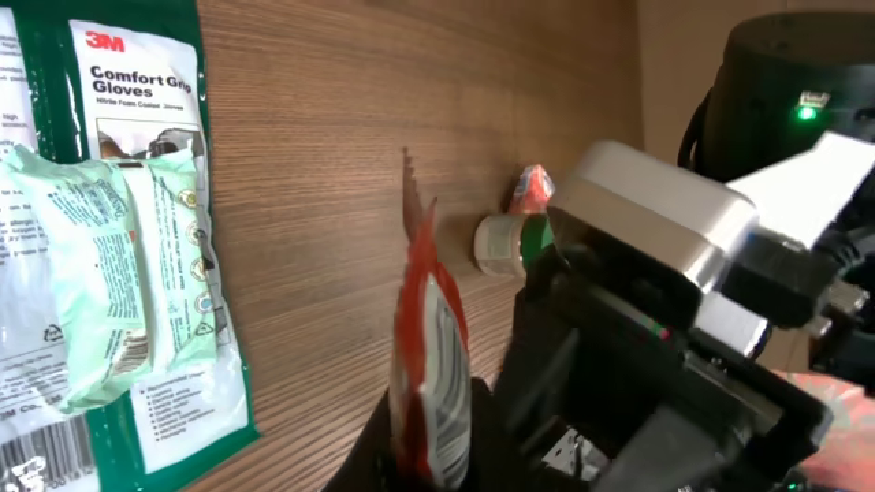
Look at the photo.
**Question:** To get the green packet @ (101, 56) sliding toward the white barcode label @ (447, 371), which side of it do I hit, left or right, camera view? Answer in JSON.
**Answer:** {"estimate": "left"}

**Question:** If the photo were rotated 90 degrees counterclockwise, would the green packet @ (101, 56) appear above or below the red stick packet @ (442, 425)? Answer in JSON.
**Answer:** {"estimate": "below"}

